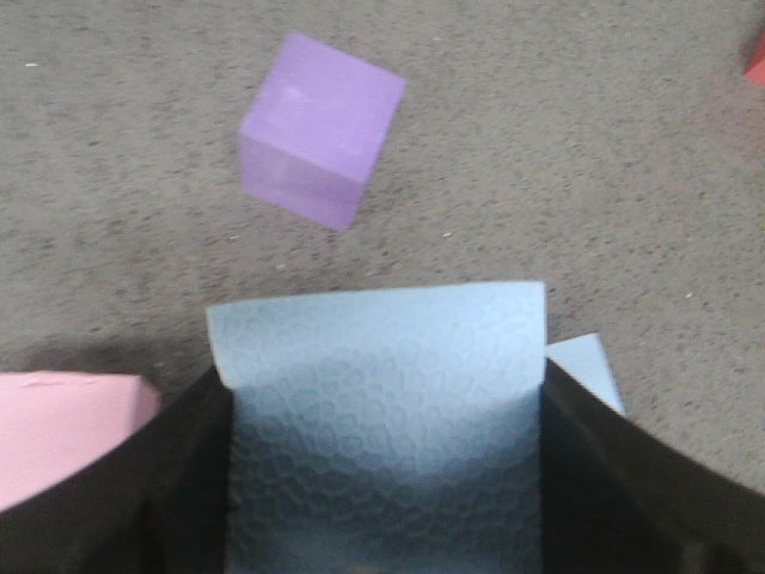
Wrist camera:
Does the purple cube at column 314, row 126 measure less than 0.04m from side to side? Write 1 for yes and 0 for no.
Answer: 0
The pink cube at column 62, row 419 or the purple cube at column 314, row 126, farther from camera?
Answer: the purple cube
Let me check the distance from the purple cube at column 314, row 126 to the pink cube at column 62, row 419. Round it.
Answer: 0.15m
